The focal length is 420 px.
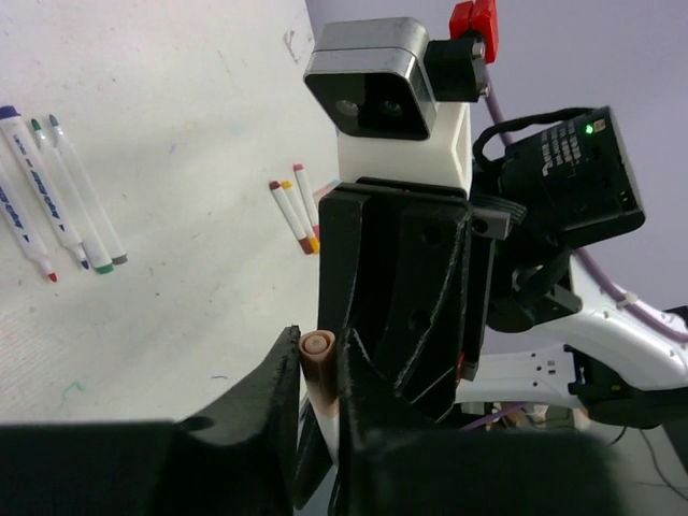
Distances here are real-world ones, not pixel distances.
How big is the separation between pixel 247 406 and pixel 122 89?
13.73 inches

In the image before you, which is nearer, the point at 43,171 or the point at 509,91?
the point at 43,171

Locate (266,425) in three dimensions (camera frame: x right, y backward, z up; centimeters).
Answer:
(-1.4, -7.0, -2.8)

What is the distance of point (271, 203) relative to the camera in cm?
52.8

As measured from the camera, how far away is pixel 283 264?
1.786ft

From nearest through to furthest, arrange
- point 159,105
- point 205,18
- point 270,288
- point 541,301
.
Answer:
point 541,301
point 159,105
point 205,18
point 270,288

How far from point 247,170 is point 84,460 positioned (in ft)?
1.575

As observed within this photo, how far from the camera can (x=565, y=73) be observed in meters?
0.618

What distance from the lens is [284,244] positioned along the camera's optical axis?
1.804 feet

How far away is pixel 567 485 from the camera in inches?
1.24

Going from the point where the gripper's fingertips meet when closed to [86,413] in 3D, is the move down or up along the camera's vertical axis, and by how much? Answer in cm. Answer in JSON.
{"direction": "down", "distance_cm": 8.4}

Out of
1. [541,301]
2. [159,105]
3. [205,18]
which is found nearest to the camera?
[541,301]

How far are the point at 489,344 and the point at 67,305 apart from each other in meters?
0.772

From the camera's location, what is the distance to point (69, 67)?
299mm

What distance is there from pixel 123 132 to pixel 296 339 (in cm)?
29.7

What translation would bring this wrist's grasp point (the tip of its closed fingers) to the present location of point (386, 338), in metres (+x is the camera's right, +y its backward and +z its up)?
(0.022, -0.014, -0.005)

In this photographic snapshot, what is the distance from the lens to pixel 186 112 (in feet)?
1.318

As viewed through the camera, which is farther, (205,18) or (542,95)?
(542,95)

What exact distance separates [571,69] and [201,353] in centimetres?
63.5

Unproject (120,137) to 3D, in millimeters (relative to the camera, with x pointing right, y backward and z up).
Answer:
(-185, -334, 100)

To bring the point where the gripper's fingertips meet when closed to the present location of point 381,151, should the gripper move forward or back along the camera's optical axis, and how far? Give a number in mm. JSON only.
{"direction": "forward", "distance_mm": 29}

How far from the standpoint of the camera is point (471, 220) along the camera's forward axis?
160 millimetres

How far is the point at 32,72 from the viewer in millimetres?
276

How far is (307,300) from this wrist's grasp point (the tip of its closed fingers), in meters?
0.456

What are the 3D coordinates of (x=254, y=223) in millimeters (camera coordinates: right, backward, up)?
(-113, -492, 45)

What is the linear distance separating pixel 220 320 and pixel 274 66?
34.3 cm
